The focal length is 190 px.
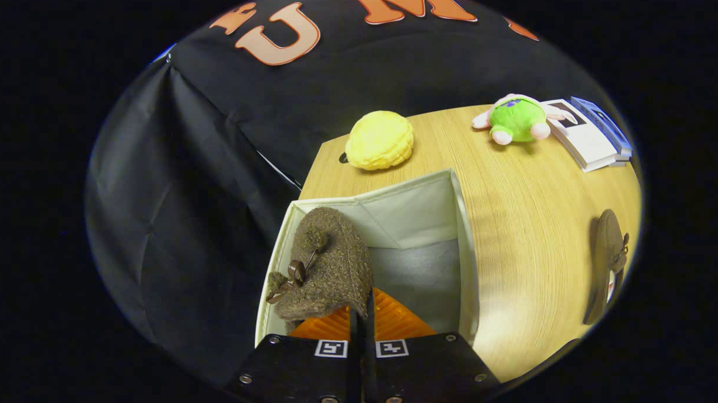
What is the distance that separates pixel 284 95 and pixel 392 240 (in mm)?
699

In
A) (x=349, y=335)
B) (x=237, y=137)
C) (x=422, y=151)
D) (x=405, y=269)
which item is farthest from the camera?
(x=237, y=137)

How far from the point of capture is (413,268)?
0.838ft

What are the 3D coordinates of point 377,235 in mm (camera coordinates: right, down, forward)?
(24, 51, 250)

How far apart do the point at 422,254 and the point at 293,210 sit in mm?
192

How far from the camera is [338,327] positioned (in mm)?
81

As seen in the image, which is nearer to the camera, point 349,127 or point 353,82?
point 353,82

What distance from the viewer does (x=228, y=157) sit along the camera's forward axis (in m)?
0.63

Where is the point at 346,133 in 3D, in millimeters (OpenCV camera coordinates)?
(-50, -309, 710)

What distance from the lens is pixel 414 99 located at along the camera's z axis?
53.6 cm

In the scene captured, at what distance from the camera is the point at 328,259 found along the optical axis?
0.13 meters

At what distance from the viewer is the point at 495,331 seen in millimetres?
147

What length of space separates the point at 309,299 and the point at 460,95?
0.70 metres

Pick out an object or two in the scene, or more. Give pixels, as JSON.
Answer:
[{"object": "open cream fabric box", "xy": [468, 250]}]

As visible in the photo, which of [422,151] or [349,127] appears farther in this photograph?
[349,127]

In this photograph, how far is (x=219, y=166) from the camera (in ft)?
1.98

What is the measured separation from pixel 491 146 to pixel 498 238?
0.799ft

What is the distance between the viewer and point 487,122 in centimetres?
33.1
